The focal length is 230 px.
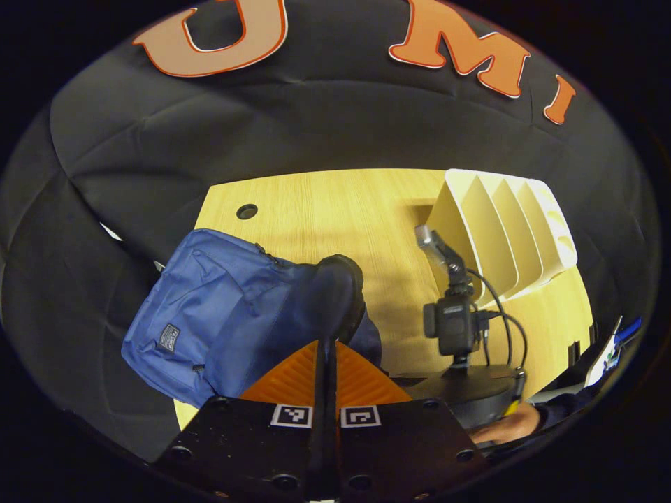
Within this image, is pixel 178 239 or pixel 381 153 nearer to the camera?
pixel 381 153

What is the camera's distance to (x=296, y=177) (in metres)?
0.633

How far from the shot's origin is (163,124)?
12.69 inches

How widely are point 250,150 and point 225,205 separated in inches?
8.06

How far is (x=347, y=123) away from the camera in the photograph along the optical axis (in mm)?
447

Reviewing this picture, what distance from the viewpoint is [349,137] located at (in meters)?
0.496

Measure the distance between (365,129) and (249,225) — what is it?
0.413 meters

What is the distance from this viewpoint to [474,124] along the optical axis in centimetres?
43.2

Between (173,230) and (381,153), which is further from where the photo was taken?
(173,230)

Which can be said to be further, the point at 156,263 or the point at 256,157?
the point at 156,263

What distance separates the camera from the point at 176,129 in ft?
1.159

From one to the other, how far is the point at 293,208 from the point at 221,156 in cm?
25.9

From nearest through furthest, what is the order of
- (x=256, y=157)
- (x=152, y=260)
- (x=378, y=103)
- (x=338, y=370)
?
(x=338, y=370) → (x=378, y=103) → (x=256, y=157) → (x=152, y=260)

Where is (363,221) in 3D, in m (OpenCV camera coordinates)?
(0.073, -0.086, 0.562)

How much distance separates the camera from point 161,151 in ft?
1.290

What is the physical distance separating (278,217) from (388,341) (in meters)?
0.436

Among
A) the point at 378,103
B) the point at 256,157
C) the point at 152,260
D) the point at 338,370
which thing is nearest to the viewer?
the point at 338,370

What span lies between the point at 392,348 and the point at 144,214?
86.7 centimetres

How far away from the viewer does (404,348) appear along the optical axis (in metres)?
0.407

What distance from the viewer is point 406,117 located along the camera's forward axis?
43.0 cm

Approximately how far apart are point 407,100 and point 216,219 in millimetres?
613

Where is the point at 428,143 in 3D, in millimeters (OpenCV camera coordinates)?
(266, -344, 521)

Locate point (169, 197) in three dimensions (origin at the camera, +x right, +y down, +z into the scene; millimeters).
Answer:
(-537, -207, 562)
